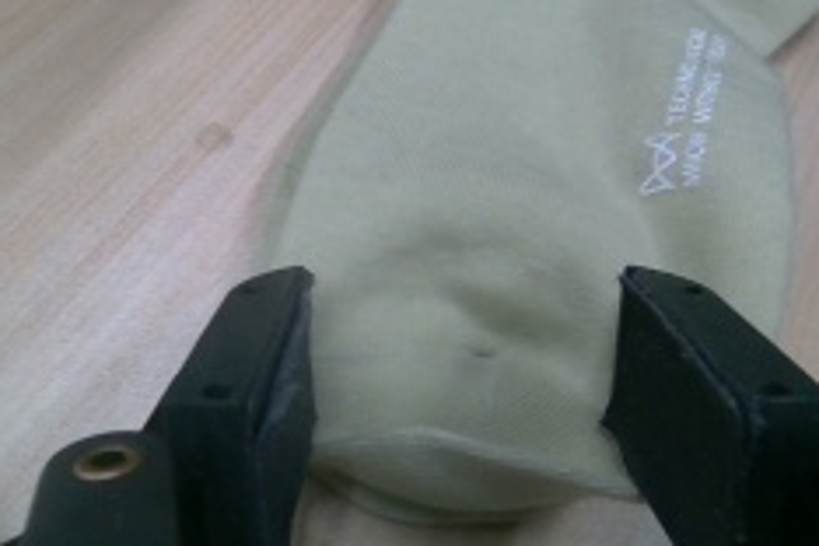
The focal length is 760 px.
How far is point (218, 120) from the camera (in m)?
0.135
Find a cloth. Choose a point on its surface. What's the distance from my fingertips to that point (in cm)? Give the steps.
Where the fingertips would meet: at (457, 330), depth ≈ 11.4 cm
Cloth: at (547, 145), depth ≈ 12.4 cm
Ahead = object depth − fingertip depth = 12.4 − 11.4 = 1.0 cm
Right of the fingertips ≈ 1.6 cm
Down from the fingertips ≈ -3.0 cm
Straight-line distance = √(ahead² + right² + down²) = √(1.0² + 1.6² + (-3.0)²) = 3.5 cm
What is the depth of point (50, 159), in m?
0.124
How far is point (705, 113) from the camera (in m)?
0.128
